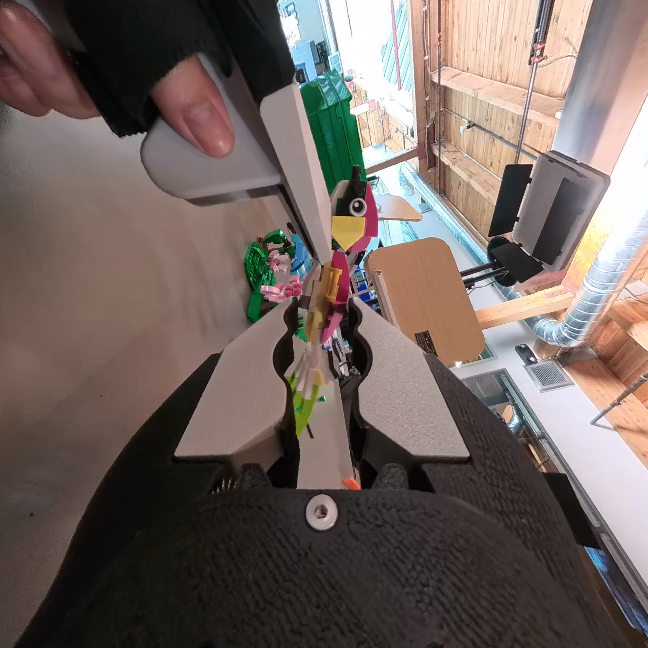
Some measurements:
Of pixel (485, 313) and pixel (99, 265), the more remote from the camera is pixel (485, 313).
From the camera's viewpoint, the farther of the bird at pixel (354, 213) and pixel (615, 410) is pixel (615, 410).
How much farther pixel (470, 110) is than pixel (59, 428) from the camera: 4.49 m.
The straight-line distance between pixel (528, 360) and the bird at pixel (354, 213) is 4.63 m.
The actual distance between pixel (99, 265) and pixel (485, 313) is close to 3.47 m.
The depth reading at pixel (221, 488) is 0.06 m.
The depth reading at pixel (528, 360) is 3.77 m.
